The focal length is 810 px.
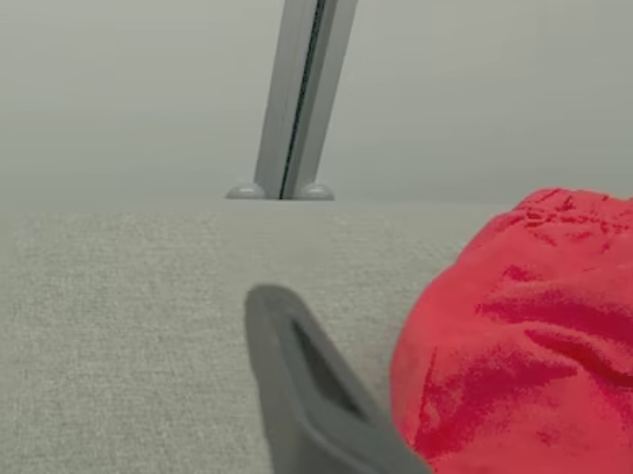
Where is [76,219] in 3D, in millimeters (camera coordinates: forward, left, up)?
(411, 126, 9)

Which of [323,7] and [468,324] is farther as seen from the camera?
[323,7]

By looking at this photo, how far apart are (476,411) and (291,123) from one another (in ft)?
1.79

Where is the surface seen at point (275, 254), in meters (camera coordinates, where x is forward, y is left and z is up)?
(0.410, 0.021, -0.009)

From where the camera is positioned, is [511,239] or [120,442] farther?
[511,239]

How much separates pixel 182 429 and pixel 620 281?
146 mm

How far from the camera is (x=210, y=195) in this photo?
2.554 feet

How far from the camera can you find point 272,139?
30.49 inches

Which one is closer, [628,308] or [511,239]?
[628,308]

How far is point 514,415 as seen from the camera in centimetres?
25.4

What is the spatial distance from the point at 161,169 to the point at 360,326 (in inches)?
17.22

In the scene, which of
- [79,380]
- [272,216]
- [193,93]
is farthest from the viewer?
[193,93]

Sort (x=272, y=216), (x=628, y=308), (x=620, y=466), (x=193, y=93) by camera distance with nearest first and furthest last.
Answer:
(x=620, y=466), (x=628, y=308), (x=272, y=216), (x=193, y=93)

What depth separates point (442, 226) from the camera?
0.48m

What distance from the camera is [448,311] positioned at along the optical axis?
0.924ft

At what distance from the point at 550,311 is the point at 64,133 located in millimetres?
534

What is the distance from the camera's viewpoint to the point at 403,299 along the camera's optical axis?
0.39 meters

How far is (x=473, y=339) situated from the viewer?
263 millimetres

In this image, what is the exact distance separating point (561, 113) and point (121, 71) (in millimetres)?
432

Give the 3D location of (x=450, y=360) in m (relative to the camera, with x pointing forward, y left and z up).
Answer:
(0.259, -0.039, -0.038)

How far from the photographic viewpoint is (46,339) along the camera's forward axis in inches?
12.04

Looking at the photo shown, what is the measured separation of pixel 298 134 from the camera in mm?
789

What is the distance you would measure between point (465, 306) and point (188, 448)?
0.341ft
